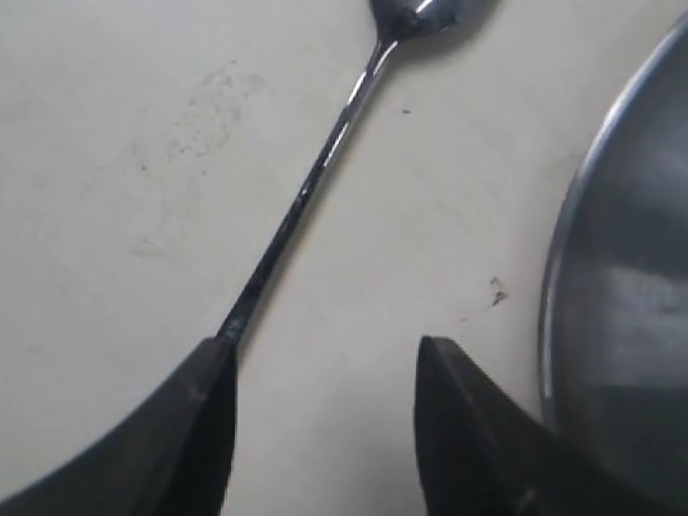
Prompt: Tell me the distance between the camera and the spot at column 143, row 217. I need it in centimeters. Use a full sentence.
Response: The estimated depth of the spot at column 143, row 217 from the camera is 18.9 cm.

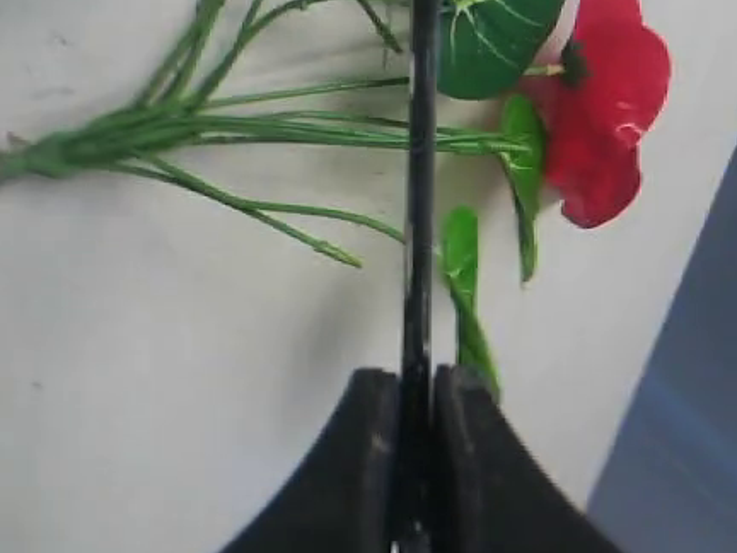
Prompt: Tell me the distance between the camera and the spot at column 333, row 374. I need it in centimeters. Use a full sentence.
Response: The estimated depth of the spot at column 333, row 374 from the camera is 46.0 cm.

